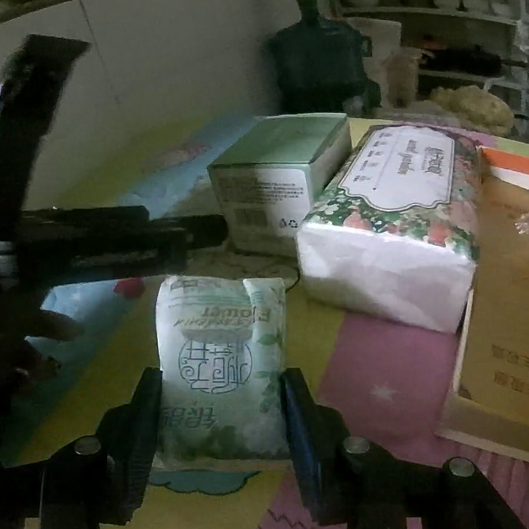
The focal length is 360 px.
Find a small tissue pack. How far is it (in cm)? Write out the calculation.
Location: (223, 369)
Edges: (161, 370), (283, 369)
Apparent size = √((283 − 161)² + (370 − 369)²) = 122 px
Real size ≈ 4.0 cm
Distance from the camera = focal length × real size / apparent size = 360 × 4.0 / 122 = 11.8 cm
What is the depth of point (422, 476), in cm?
6.4
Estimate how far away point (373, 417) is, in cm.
13.8
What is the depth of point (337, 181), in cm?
17.5
